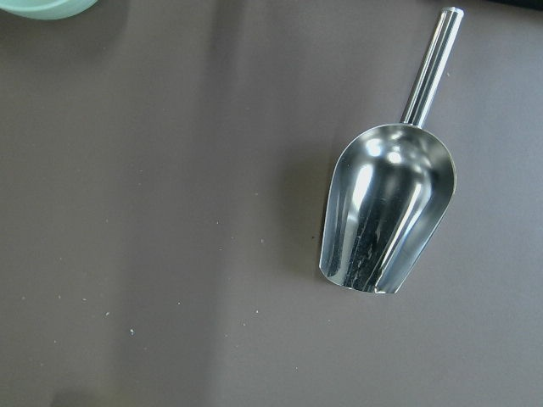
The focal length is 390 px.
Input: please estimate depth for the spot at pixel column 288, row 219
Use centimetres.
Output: About 35.2 centimetres from the camera.
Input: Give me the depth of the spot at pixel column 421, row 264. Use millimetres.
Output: I'd say 352 millimetres.
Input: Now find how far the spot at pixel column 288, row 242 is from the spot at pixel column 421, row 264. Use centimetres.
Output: 12.1 centimetres
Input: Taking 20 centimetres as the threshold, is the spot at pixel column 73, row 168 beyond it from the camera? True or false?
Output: True.
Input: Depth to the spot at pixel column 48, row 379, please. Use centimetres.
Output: Approximately 35.1 centimetres.
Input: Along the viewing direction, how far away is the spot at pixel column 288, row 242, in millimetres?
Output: Roughly 352 millimetres from the viewpoint.
